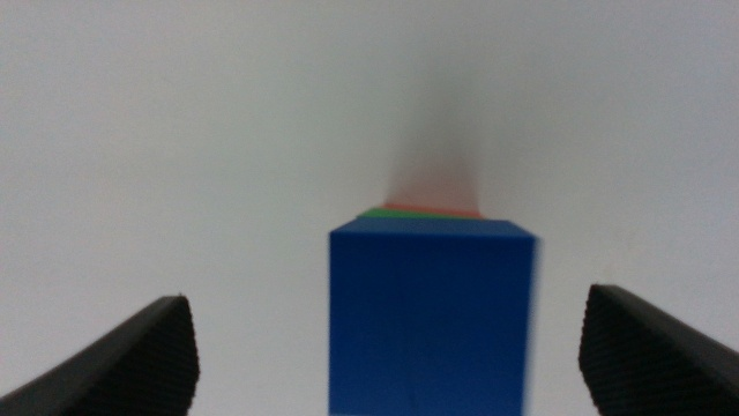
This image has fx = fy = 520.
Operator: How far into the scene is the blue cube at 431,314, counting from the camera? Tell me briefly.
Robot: The distance from the camera to the blue cube at 431,314 is 6.9 in.
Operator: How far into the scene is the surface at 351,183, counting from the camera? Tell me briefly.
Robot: The distance from the camera to the surface at 351,183 is 11.0 in.
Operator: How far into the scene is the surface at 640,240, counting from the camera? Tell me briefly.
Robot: The distance from the camera to the surface at 640,240 is 10.5 in.
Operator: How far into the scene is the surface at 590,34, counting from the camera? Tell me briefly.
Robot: The distance from the camera to the surface at 590,34 is 10.4 in.
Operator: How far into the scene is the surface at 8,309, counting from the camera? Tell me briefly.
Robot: The distance from the camera to the surface at 8,309 is 11.9 in.
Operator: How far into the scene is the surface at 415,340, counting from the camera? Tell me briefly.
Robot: The distance from the camera to the surface at 415,340 is 6.9 in.
